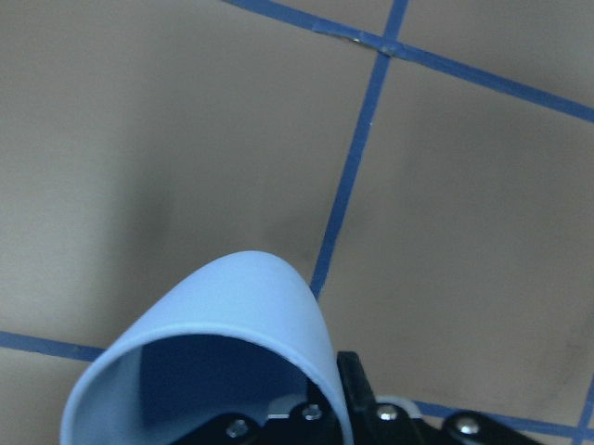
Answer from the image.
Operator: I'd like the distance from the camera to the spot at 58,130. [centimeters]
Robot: 26.5 centimeters
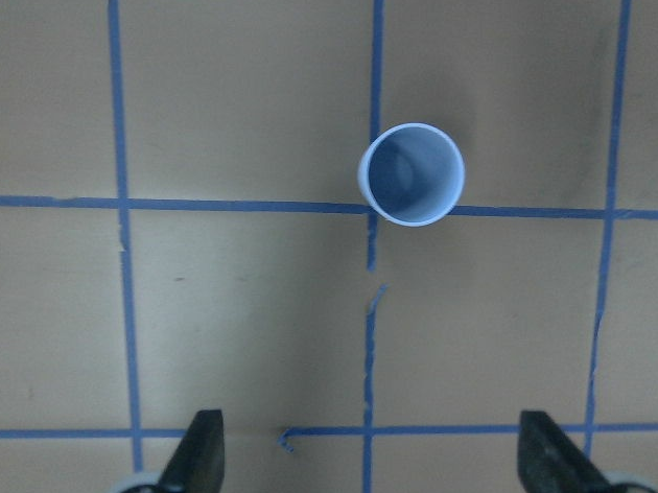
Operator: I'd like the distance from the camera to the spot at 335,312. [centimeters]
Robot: 50.8 centimeters
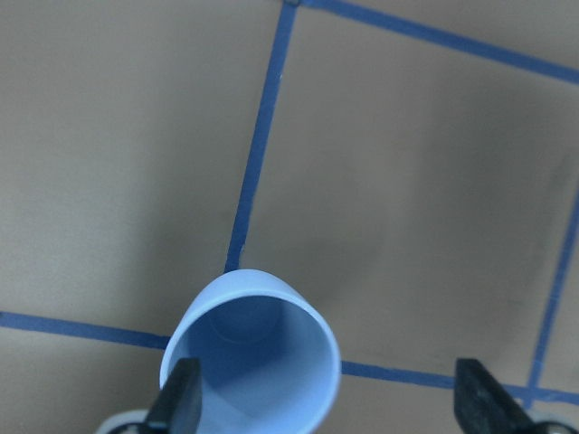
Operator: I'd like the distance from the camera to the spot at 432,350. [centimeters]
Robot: 31.6 centimeters
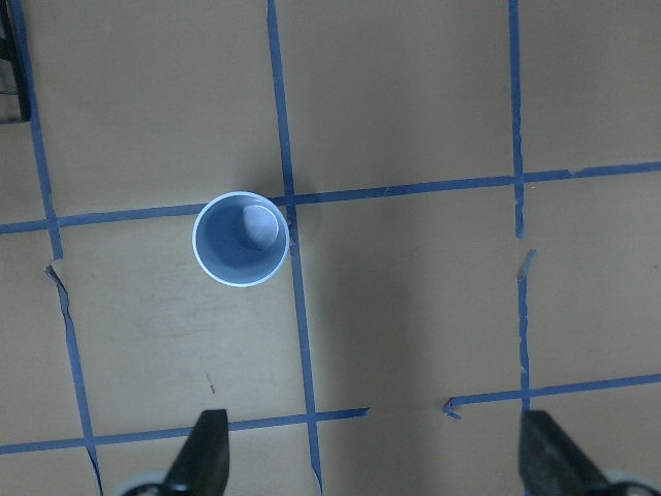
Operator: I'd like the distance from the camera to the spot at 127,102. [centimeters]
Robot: 47.7 centimeters
